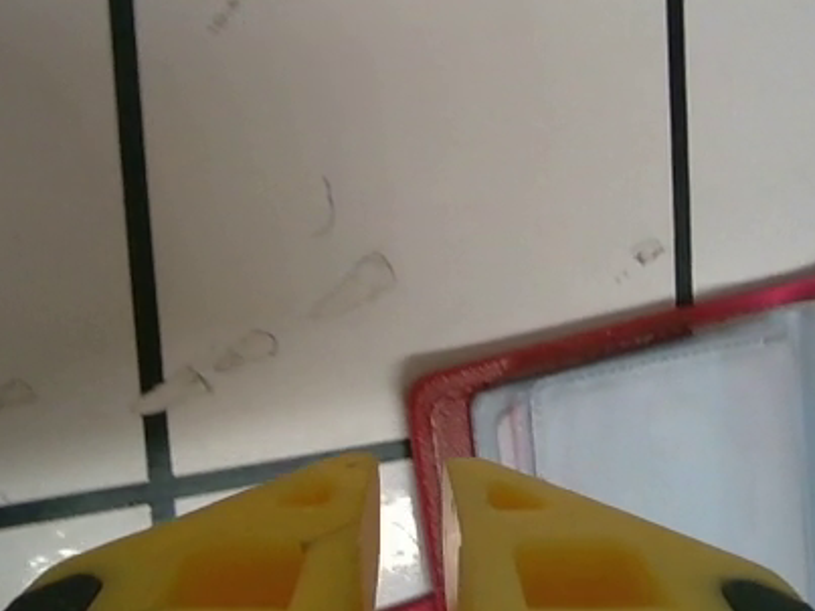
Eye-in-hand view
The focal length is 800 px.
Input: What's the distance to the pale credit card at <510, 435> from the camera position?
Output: Around 14.5 cm
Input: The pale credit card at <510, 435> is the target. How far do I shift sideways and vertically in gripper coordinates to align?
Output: 1.8 cm to the right / 3.0 cm down
